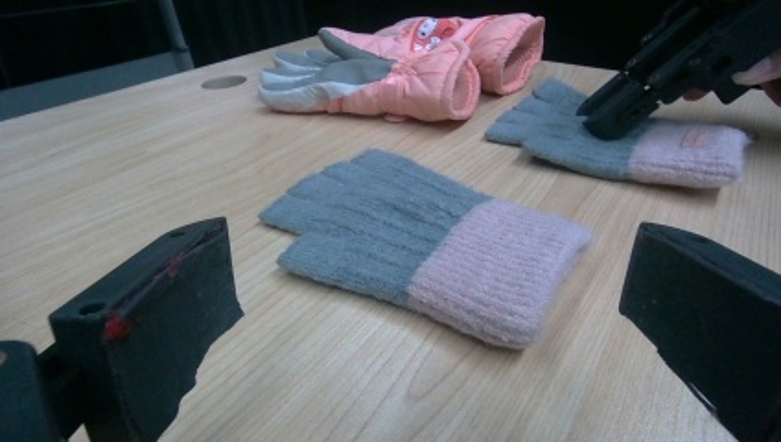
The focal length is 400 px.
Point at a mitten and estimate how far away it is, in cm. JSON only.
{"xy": [671, 151], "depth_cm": 23.9}
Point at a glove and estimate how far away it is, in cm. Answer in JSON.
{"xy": [411, 240], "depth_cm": 18.4}
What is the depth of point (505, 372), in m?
0.142
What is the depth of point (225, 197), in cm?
24.6
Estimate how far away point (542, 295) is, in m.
0.144
